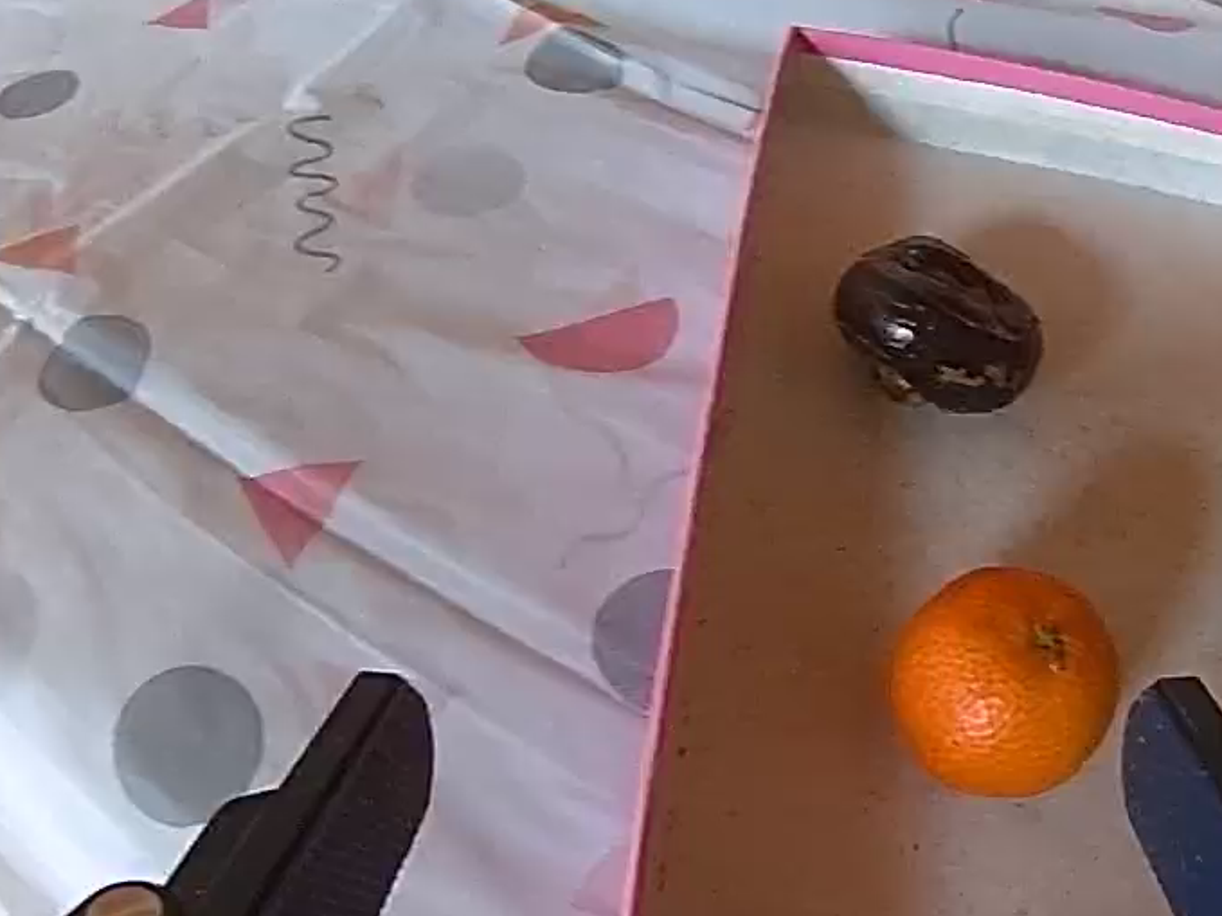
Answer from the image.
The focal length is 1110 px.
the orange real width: 3.8cm.
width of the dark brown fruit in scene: 4.5cm.
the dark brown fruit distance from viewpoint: 22.6cm.
